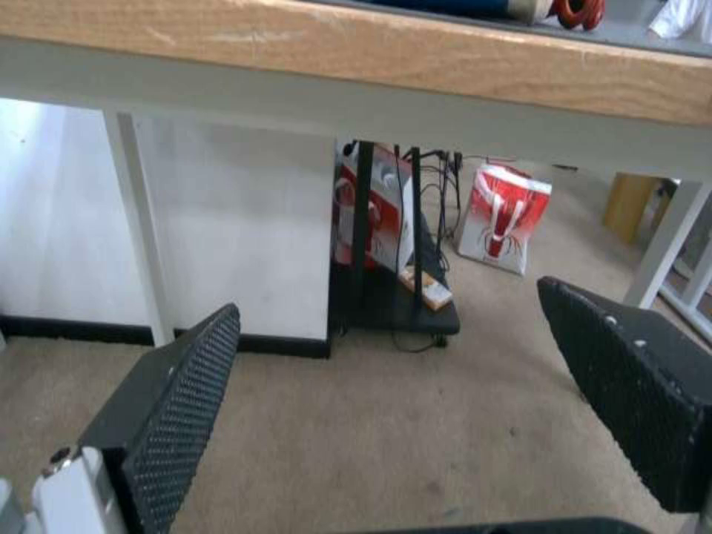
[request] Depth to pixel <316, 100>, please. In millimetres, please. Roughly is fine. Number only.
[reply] 176
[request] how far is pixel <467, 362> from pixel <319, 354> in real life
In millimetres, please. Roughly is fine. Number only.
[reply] 461
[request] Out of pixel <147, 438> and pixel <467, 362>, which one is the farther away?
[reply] pixel <467, 362>
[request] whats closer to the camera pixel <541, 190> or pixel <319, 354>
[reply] pixel <319, 354>
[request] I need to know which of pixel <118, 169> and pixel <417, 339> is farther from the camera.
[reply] pixel <417, 339>
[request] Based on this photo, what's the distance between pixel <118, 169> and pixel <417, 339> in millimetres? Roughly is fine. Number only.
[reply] 878
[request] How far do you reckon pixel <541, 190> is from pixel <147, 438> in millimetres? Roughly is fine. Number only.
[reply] 1565
